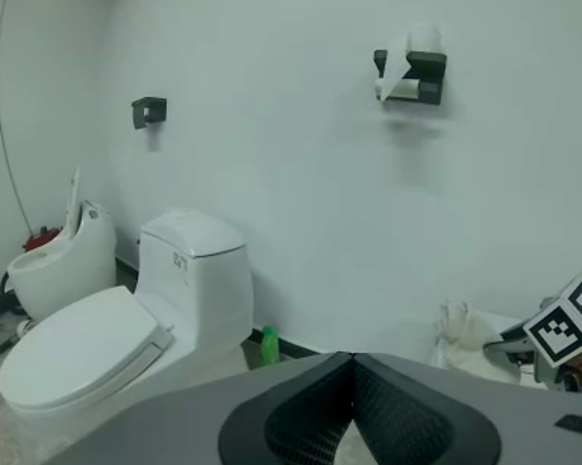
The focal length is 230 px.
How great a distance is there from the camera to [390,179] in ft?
1.917

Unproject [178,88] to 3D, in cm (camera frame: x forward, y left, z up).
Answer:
(94.7, 54.0, 64.1)

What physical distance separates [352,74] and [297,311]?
0.844 metres

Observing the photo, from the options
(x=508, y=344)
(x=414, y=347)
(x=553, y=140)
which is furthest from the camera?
(x=414, y=347)

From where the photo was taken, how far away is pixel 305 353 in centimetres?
92.8

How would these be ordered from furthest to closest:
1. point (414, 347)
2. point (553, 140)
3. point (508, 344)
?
point (414, 347) > point (553, 140) > point (508, 344)

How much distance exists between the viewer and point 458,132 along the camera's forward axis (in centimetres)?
45.7

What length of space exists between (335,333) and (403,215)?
529 mm

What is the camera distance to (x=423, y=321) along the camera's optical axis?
0.632 meters

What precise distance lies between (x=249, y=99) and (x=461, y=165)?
0.716 m

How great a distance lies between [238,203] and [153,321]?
1.671ft

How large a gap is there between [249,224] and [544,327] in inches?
34.63

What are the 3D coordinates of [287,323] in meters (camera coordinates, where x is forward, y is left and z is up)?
(0.946, 0.026, -0.384)

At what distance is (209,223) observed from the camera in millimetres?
668

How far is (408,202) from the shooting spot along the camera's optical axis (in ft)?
1.878

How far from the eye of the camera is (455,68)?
416 mm

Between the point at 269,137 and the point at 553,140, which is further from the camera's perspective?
the point at 269,137

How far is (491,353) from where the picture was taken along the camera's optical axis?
244mm

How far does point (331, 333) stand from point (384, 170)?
0.639 metres

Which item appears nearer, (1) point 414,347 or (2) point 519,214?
(2) point 519,214

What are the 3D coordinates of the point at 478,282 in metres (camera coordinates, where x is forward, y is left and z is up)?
(0.513, -0.536, -0.150)

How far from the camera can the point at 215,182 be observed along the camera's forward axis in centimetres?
93.9

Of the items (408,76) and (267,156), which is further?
(267,156)
